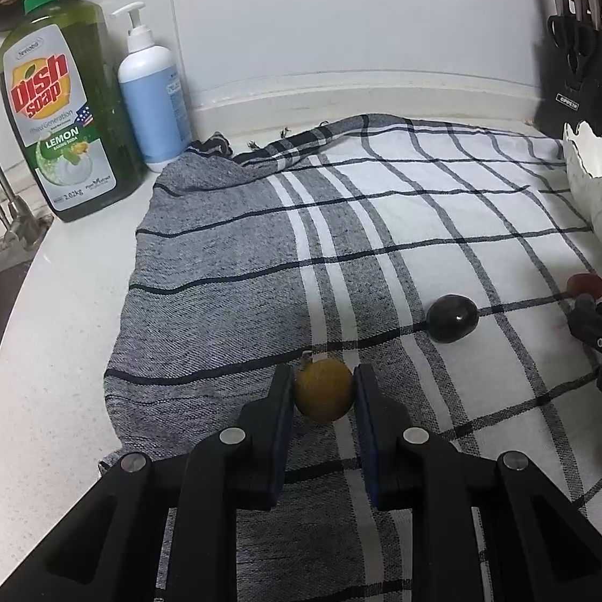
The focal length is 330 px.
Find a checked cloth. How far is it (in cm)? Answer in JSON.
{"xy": [380, 225], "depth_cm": 23.4}
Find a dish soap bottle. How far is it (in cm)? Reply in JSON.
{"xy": [63, 112], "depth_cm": 18.9}
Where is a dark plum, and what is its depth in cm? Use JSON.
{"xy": [452, 317], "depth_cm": 15.8}
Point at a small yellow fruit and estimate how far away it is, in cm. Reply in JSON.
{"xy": [323, 390], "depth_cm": 10.6}
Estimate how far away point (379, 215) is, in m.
0.242
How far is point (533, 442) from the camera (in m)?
0.127
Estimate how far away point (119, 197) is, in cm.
27.9
